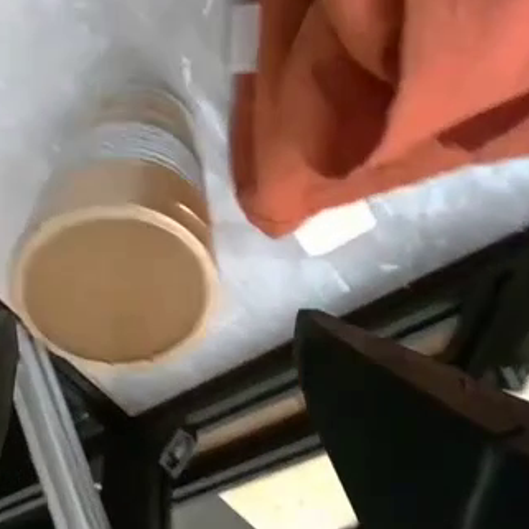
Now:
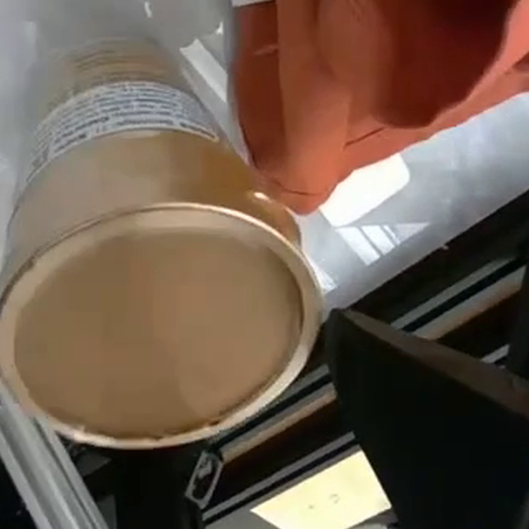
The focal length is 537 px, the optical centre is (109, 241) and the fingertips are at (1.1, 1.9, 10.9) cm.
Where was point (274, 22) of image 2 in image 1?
[254, 88]
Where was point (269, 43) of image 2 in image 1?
[251, 103]
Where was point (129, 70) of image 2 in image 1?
[140, 114]
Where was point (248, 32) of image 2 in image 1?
[240, 92]
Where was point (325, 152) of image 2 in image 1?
[289, 189]
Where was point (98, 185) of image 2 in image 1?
[87, 188]
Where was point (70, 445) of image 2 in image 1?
[72, 405]
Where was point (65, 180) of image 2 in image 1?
[70, 182]
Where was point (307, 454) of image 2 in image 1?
[274, 449]
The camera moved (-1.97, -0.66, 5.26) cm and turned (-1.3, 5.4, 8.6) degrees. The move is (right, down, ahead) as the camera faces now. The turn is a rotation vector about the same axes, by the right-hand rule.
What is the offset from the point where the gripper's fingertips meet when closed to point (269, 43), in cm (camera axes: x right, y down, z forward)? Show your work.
Same point in image 1: (251, 103)
Lens distortion: small
Without the rotation = (251, 103) rotated by (1.3, -5.4, -8.6) degrees = (176, 77)
Parallax in x = 176 - 269 = -93 px
Pixels from centre = 176 - 109 = 67 px
Depth = (focal length * move right - pixels from centre * move ahead) / parallax = (537 * (-1.97) - 67 * 5.26) / (-93) = (-1057.89 - 352.42) / (-93) = -1410.31 / (-93) = 15.2 cm
Right of the camera = (x - centre x) * depth / focal length = (269 - 109) * 15.2 / 537 = 4.5 cm
Down from the camera = (y - centre y) * depth / focal length = (43 - 241) * 15.2 / 537 = -5.6 cm
Offset = (right, down, depth) - fingertips = (4.5, -5.6, 15.2) - (1.1, 1.9, 10.9) = (3.4, -7.5, 4.3) cm
Between the fingers? no
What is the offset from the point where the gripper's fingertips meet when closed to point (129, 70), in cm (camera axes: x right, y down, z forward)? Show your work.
Same point in image 1: (140, 114)
Lens distortion: small
Without the rotation = (140, 114) rotated by (1.3, -5.4, -8.6) degrees = (69, 102)
Parallax in x = 69 - 129 = -60 px
Pixels from centre = 69 - 109 = -40 px
Depth = (focal length * move right - pixels from centre * move ahead) / parallax = (537 * (-1.97) - (-40) * 5.26) / (-60) = (-1057.89 - (-210.4)) / (-60) = -847.49 / (-60) = 14.1 cm
Right of the camera = (x - centre x) * depth / focal length = (129 - 109) * 14.1 / 537 = 0.5 cm
Down from the camera = (y - centre y) * depth / focal length = (70 - 241) * 14.1 / 537 = -4.5 cm
Offset = (right, down, depth) - fingertips = (0.5, -4.5, 14.1) - (1.1, 1.9, 10.9) = (-0.6, -6.4, 3.2) cm
Between the fingers? no
